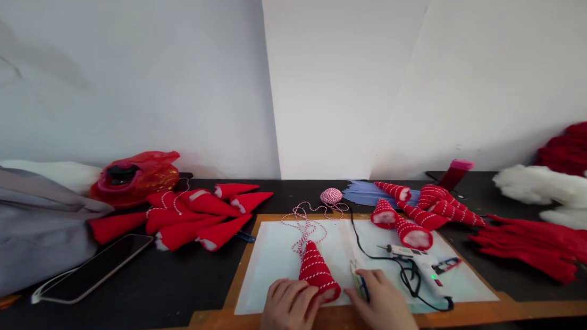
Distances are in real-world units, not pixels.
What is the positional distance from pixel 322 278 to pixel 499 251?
1.579 feet

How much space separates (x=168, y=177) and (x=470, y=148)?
1428 mm

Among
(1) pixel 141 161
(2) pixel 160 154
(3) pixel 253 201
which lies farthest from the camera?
(2) pixel 160 154

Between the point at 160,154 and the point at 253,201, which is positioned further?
the point at 160,154

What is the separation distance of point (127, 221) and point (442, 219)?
92.3cm

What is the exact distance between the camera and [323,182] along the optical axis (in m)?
0.748

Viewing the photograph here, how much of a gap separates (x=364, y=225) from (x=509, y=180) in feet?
2.343

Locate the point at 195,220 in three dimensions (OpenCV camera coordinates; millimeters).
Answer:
(-267, 208, 501)

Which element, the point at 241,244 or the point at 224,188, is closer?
the point at 241,244

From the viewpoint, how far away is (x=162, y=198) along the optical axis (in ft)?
1.927

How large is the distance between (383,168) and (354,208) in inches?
15.02

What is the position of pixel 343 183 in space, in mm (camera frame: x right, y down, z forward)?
(232, 111, 723)

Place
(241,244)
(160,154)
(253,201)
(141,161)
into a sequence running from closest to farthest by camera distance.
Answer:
(241,244) < (253,201) < (141,161) < (160,154)

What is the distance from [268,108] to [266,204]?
45.7 centimetres

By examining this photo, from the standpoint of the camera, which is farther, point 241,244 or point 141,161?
point 141,161

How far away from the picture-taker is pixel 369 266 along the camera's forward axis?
0.362m

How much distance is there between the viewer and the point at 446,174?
64.4cm

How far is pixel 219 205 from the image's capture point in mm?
580

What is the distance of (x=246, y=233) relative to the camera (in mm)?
493

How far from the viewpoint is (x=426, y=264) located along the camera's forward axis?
0.340 m

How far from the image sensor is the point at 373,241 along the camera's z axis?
0.419 metres

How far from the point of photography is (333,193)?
1.911 feet

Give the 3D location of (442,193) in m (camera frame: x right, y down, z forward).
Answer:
(0.557, 0.141, 0.542)
